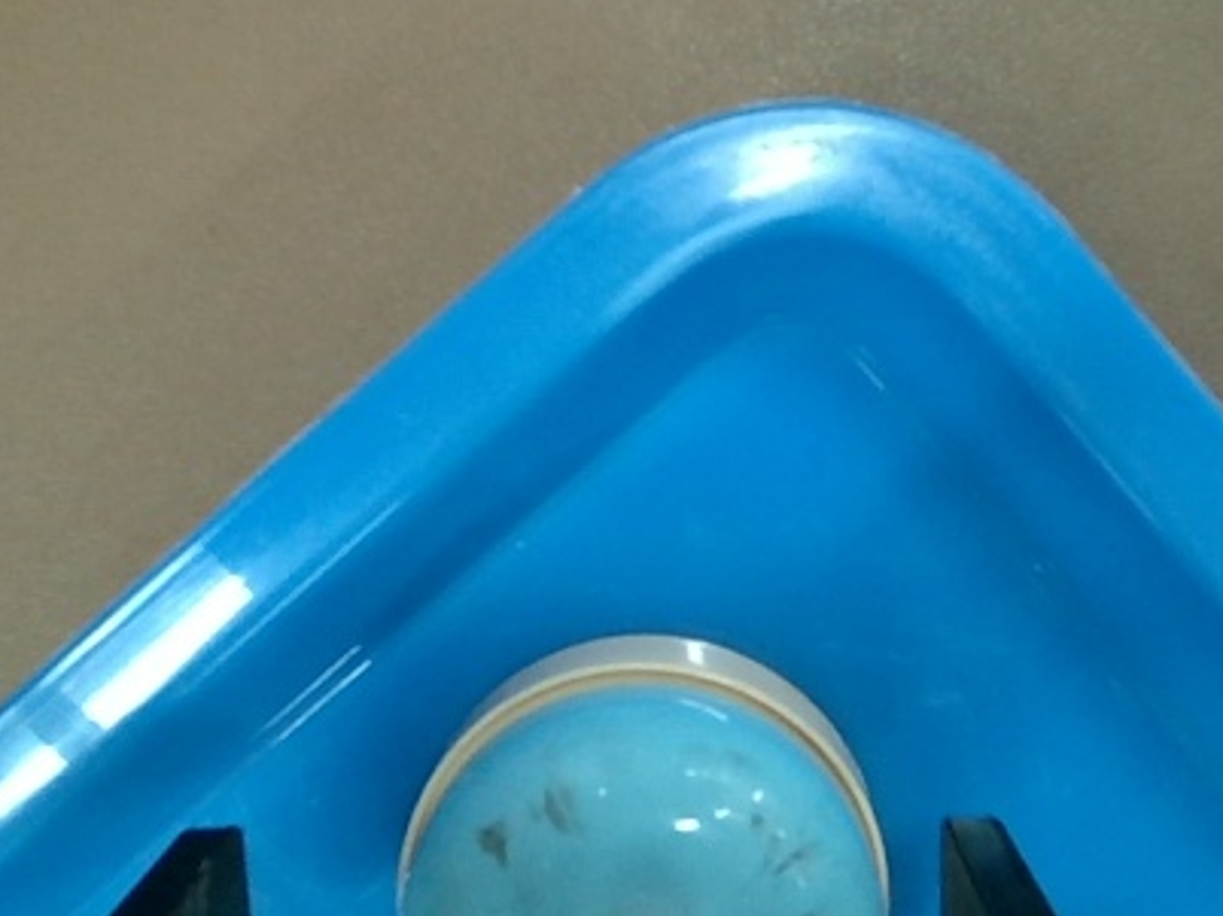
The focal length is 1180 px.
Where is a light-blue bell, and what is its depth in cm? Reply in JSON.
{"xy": [643, 871], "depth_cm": 12.9}
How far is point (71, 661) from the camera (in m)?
0.13
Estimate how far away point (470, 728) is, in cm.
15.3
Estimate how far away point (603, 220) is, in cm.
12.7
